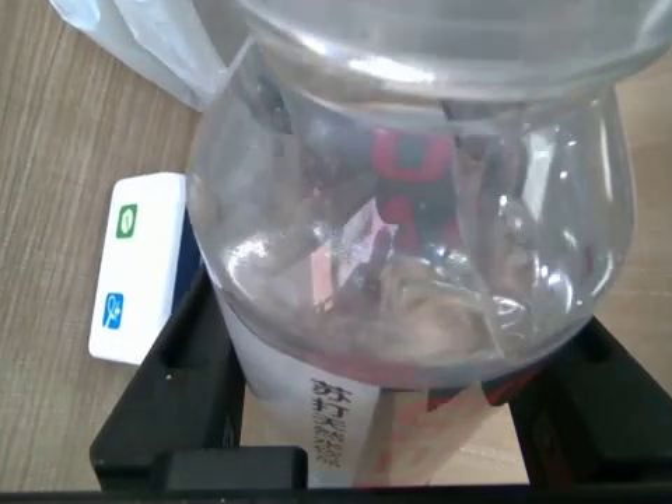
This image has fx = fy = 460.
I'd like to know how much farther the spot at (x=658, y=114) is than the spot at (x=55, y=405) from where the camera is. I need it in mm. Digits only.
Answer:
156
How far away from the viewer does the spot at (x=60, y=325) sit? I need it in mm. Digits only.
Answer:
232
Distance from the spot at (x=60, y=325) to the spot at (x=60, y=392)? I need it in mm. Digits only.
Answer:
34
I need the depth offset of the spot at (x=108, y=116) relative to the spot at (x=10, y=150), please. I need it in mm. Digits only.
Answer:
37
So how far is the spot at (x=55, y=405) from the spot at (x=108, y=116)? I need it in mm. Digits only.
Answer:
158
Which of these is closer to the viewer: the spot at (x=660, y=235) or the spot at (x=60, y=392)?
Answer:
spot at (x=60, y=392)
I want to know how far the spot at (x=660, y=235) is from the spot at (x=10, y=150). I need it in mm. Digits only.
Answer:
468
